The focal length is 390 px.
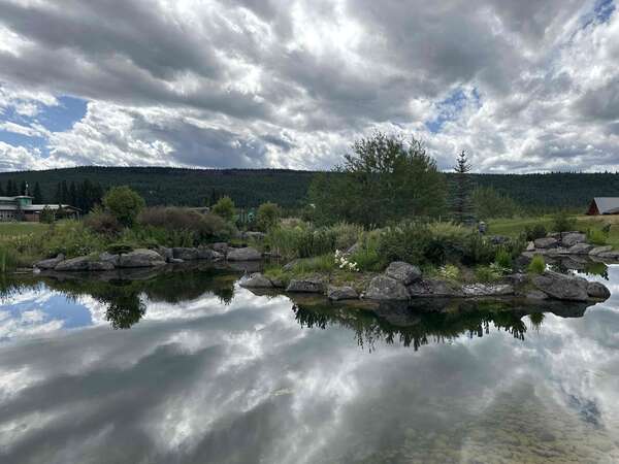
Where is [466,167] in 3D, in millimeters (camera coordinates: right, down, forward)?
(14108, -5782, 34562)

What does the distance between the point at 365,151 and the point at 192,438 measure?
22.2m

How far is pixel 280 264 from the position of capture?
2073 cm

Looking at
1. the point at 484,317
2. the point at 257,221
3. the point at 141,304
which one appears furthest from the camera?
the point at 257,221

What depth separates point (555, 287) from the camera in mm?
11484

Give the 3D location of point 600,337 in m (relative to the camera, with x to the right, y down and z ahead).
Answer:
(5.82, 2.11, 7.70)

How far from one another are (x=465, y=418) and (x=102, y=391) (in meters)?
4.80

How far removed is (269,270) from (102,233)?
13724 millimetres

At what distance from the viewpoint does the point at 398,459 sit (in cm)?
377

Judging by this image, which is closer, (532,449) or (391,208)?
(532,449)

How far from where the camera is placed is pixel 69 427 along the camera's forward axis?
14.5 ft

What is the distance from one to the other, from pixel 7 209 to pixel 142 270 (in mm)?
73213

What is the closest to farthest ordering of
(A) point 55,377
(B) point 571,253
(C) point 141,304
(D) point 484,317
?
(A) point 55,377 → (D) point 484,317 → (C) point 141,304 → (B) point 571,253

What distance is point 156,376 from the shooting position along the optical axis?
584 cm

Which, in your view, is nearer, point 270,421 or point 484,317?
point 270,421

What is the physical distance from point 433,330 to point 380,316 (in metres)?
1.57

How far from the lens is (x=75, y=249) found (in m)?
20.8

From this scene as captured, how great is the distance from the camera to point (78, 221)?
24.8m

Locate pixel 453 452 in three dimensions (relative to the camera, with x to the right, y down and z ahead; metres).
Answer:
(1.45, 2.21, 3.87)

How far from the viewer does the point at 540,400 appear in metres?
4.98

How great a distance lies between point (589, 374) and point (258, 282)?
1040 centimetres

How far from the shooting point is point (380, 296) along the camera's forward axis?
37.9 ft

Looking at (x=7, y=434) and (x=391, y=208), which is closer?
(x=7, y=434)
